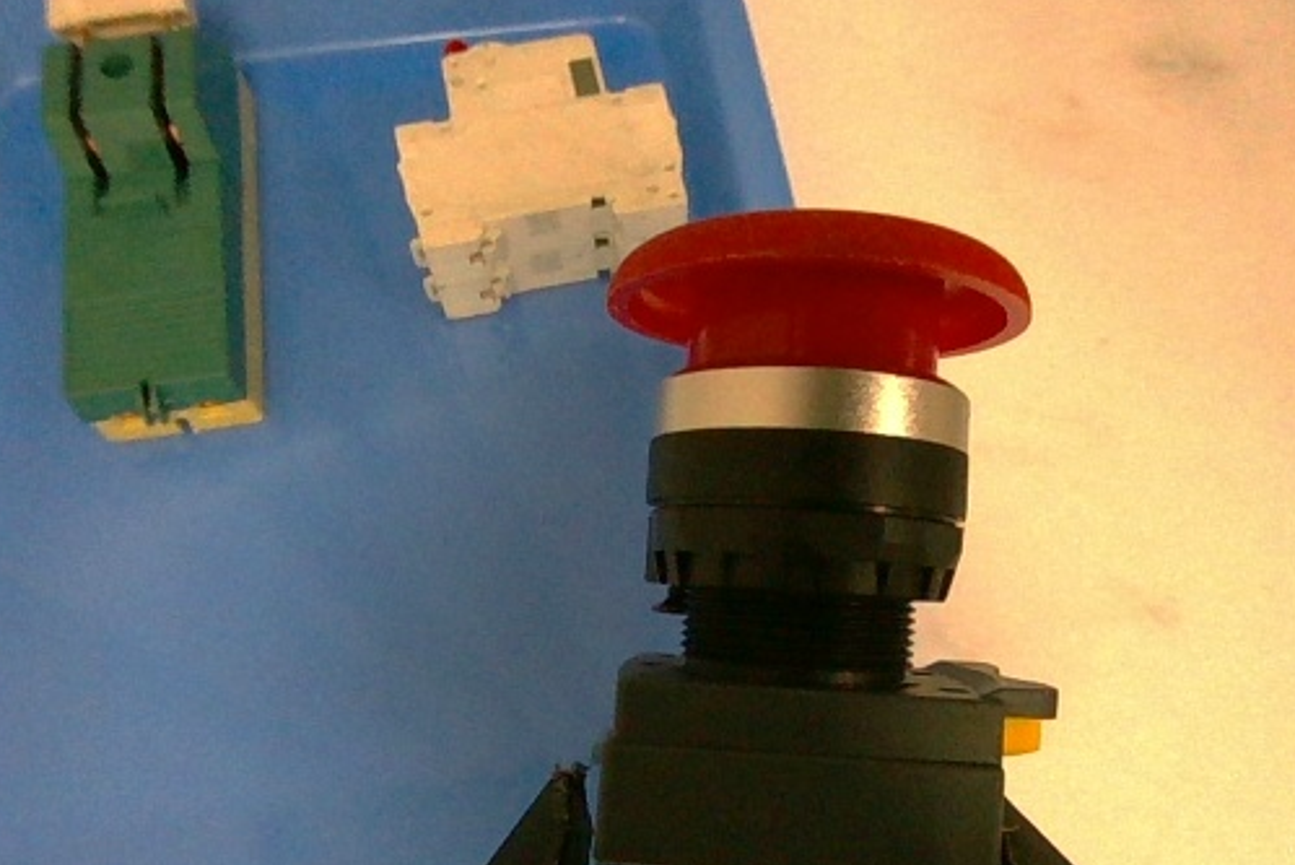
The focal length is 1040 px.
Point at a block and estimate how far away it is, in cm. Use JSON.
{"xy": [154, 219], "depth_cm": 27.6}
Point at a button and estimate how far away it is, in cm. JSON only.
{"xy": [808, 627], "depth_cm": 8.4}
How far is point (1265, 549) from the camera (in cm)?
29.2
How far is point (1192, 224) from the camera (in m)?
0.33
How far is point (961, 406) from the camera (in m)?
0.09
